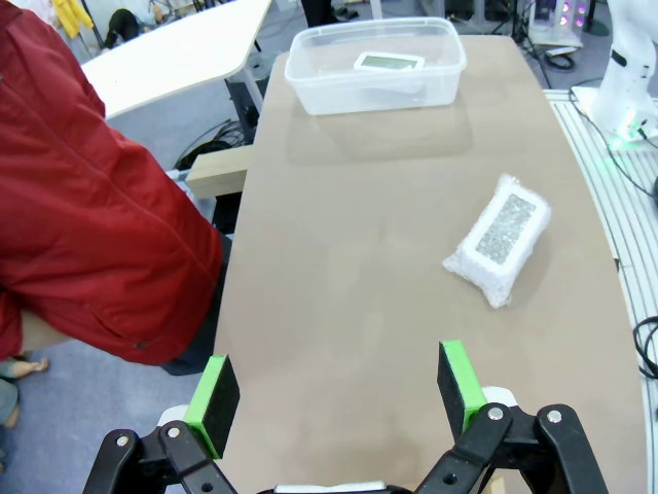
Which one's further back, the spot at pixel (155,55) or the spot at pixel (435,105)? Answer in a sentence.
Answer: Of the spot at pixel (155,55) and the spot at pixel (435,105), the more remote from the camera is the spot at pixel (155,55).
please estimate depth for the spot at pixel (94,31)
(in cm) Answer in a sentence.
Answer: Relative to the camera, the spot at pixel (94,31) sits at a depth of 300.5 centimeters.
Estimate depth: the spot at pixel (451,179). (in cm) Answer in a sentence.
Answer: The distance between the lens and the spot at pixel (451,179) is 57.0 centimeters.
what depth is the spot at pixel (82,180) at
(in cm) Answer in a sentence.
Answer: Measured from the camera, the spot at pixel (82,180) is 42.5 centimeters away.
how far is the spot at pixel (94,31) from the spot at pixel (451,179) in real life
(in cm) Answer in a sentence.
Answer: Taking depth into account, the spot at pixel (451,179) and the spot at pixel (94,31) are 442.2 centimeters apart.
